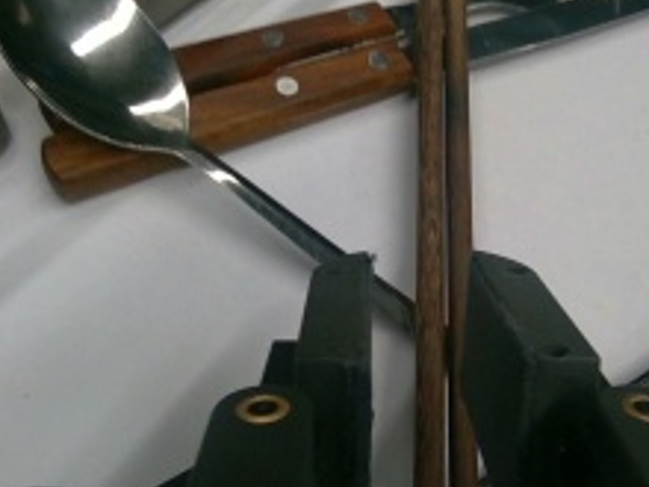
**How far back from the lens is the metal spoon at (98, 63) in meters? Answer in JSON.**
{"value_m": 0.147}

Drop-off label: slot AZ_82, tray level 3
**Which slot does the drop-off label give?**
The label gives slot AZ_82.

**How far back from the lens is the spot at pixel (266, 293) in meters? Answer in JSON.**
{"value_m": 0.146}

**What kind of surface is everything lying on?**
A plain white surface, probably a tabletop.

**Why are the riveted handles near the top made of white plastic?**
They aren't white plastic; they look like brown wood.

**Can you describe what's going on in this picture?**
A dark gripper reaches in from the bottom edge, with a pair of slim brown wooden sticks, likely chopsticks, running upright between its jaws. Behind them, a shiny metal spoon lies across two wooden handles with metal rivets, which look like knife handles. Everything is set against a plain white surface.

